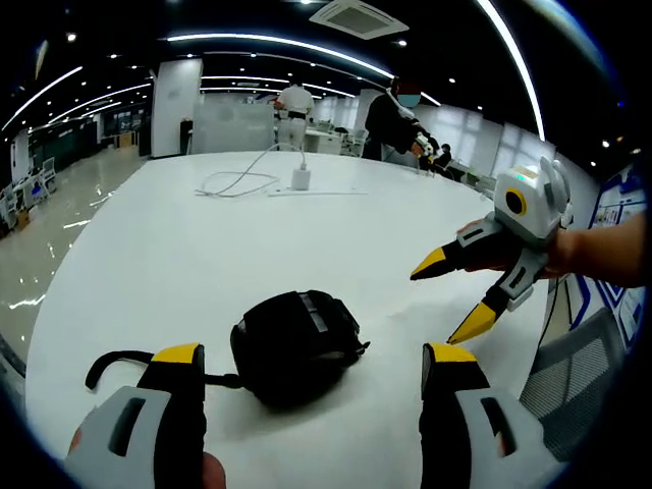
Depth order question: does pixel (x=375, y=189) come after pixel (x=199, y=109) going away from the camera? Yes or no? No
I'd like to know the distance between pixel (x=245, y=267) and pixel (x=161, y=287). 11.4cm
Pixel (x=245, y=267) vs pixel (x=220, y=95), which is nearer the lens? Pixel (x=245, y=267)
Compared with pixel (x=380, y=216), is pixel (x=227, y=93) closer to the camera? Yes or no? No
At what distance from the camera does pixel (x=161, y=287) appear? 20.4cm
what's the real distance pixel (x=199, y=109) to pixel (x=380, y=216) 105.2cm
